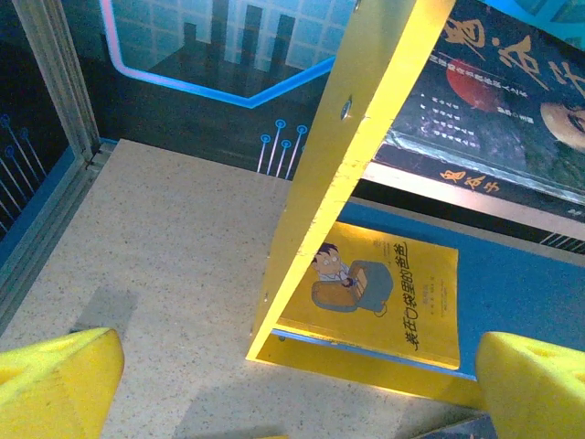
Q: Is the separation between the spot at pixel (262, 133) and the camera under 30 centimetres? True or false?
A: false
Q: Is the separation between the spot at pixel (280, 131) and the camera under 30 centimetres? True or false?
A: false
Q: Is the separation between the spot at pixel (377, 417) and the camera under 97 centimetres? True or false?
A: true
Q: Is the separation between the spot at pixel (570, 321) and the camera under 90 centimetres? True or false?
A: true
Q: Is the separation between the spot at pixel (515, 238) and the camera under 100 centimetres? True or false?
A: true
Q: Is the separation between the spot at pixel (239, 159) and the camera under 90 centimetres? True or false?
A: true
